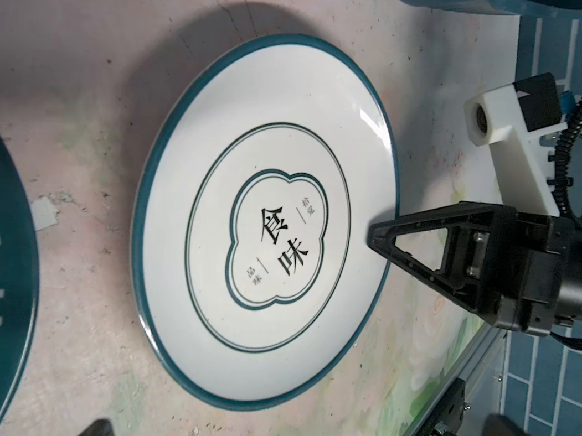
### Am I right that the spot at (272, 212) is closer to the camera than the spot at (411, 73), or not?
yes

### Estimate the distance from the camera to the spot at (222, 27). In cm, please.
Estimated at 16.8 cm.

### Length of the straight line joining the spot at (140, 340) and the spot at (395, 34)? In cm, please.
The distance is about 24.5 cm.

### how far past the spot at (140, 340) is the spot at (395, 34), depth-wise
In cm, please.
Just about 10.2 cm.

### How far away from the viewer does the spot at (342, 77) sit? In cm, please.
Somewhere near 20.1 cm.

